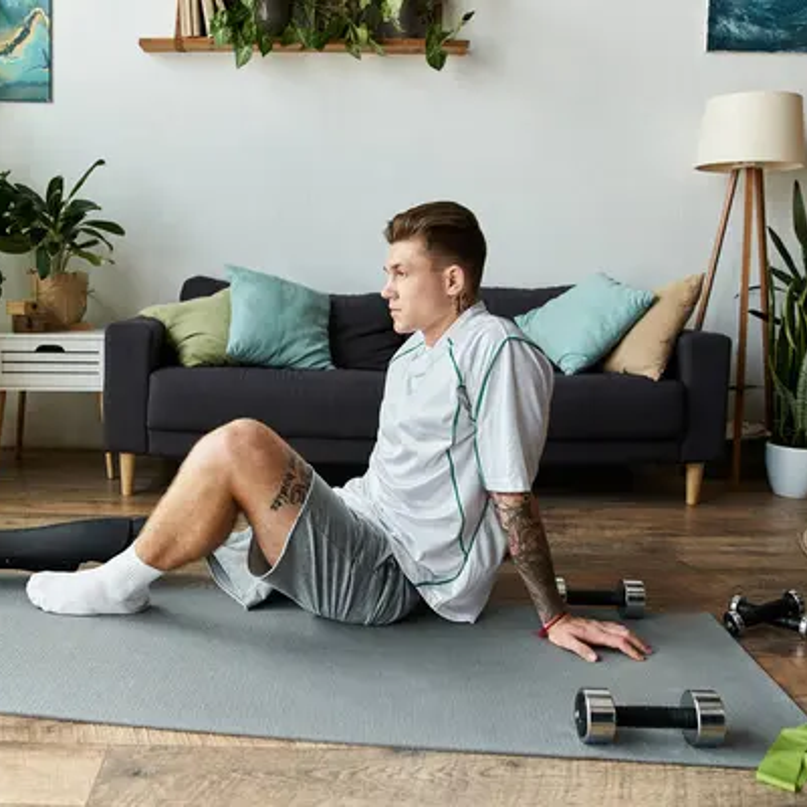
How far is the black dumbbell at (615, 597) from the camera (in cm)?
231.2
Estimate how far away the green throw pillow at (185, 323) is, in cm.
375.6
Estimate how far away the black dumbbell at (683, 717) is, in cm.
164.6
